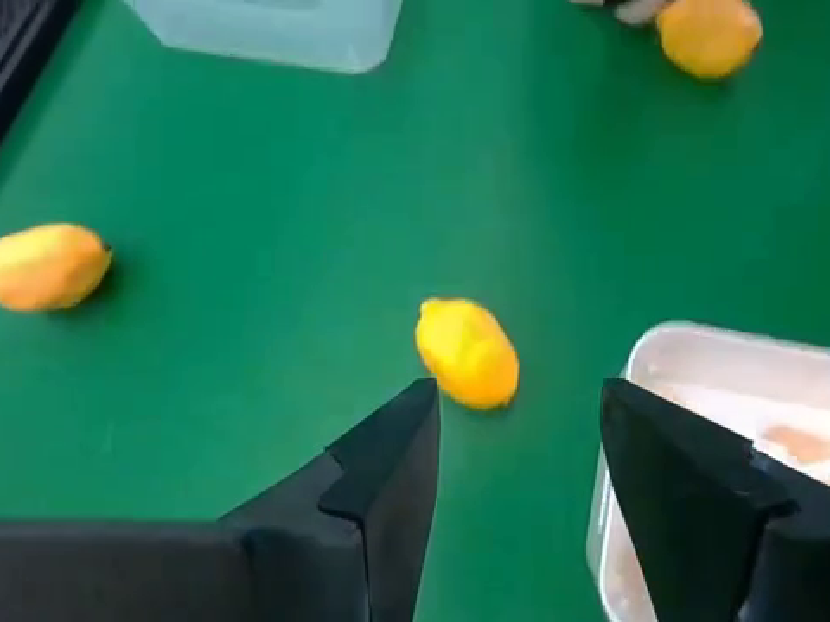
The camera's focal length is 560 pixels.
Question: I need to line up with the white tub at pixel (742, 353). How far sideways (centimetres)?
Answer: 12.1 centimetres right

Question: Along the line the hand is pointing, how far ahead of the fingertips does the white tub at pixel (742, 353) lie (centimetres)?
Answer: 15.1 centimetres

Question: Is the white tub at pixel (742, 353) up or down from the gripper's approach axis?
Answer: down

